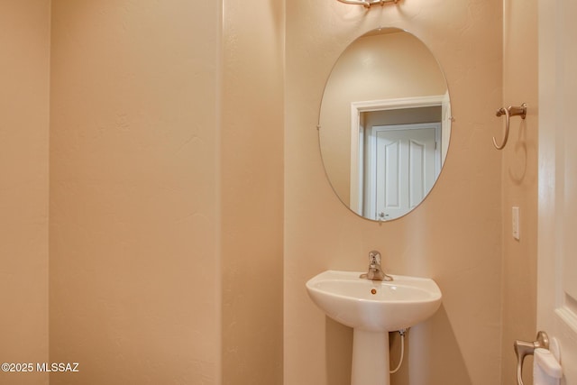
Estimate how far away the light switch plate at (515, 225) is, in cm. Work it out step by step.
Edge pixels: (515, 206), (516, 240)
Physical size ≈ 11.9 cm
Apparent size = √((516 − 515)² + (240 − 206)²) = 34 px
Focal length ≈ 350 px
Depth = focal length × physical size ÷ apparent size = 350 × 11.9 ÷ 34 = 122.5 cm
